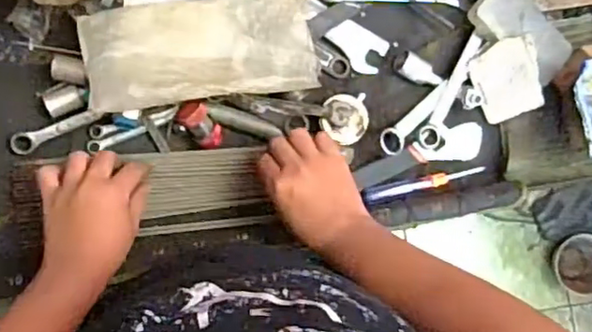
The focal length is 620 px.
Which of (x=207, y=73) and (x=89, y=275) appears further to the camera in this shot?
(x=207, y=73)

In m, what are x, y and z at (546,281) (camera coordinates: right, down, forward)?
(0.606, 0.281, 1.503)

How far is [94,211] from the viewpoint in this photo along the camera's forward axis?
57.2 cm

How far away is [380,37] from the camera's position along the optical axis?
73.3 centimetres

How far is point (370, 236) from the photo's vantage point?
0.574 metres

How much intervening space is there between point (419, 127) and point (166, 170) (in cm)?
28.9

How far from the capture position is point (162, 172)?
2.135 feet

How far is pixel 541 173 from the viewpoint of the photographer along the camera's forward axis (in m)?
0.759

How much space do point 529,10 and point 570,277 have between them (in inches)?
37.74

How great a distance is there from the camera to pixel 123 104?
60.1cm

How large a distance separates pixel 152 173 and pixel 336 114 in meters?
0.208

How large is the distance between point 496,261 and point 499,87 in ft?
3.112

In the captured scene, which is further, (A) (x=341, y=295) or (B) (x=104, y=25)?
(B) (x=104, y=25)

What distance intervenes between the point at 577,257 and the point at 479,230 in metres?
0.237

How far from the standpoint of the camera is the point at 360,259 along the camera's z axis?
56.4 centimetres

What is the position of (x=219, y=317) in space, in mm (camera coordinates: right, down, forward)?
(-45, 90, 369)

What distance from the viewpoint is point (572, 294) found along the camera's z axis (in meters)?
1.534

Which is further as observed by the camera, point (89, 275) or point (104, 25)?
point (104, 25)

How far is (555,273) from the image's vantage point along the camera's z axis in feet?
4.876

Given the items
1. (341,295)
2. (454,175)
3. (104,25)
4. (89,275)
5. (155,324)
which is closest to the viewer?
(155,324)

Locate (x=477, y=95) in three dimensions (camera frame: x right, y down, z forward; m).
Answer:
(0.208, -0.081, 0.712)

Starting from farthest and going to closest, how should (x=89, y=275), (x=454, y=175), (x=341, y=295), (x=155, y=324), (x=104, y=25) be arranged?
(x=454, y=175) → (x=104, y=25) → (x=89, y=275) → (x=341, y=295) → (x=155, y=324)

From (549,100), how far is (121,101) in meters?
0.500
